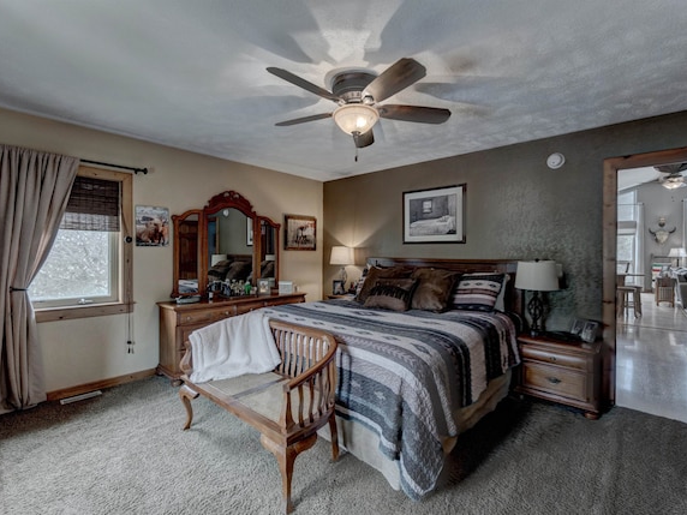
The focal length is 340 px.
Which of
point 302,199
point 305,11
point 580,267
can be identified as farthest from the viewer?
point 302,199

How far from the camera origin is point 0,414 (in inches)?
107

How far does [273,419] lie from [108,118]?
112 inches

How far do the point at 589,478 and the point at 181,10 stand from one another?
3255mm

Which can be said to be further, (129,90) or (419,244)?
(419,244)

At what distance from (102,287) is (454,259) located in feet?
12.1

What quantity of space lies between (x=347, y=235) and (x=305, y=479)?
11.4 feet

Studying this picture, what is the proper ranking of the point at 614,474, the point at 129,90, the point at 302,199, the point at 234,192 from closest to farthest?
the point at 614,474, the point at 129,90, the point at 234,192, the point at 302,199

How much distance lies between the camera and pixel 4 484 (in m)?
1.95

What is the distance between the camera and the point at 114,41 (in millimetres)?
1885

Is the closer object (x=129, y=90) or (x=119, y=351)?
(x=129, y=90)

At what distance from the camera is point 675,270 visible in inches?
305

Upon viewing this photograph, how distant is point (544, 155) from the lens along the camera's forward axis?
328 centimetres

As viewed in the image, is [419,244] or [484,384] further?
[419,244]

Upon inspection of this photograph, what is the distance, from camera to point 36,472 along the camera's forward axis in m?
2.05

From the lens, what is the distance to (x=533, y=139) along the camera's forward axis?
332 centimetres

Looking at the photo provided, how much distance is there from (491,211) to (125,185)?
3766 mm

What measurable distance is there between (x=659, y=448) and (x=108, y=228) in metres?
4.71

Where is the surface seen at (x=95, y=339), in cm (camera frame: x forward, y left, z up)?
(326, 231, -76)

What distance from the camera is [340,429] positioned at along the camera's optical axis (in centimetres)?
216

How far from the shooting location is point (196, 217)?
12.8 ft

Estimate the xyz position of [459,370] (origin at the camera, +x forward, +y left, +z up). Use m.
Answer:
(2.13, -0.74, -0.71)

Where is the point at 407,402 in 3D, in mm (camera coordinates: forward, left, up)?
(1760, -336, -756)
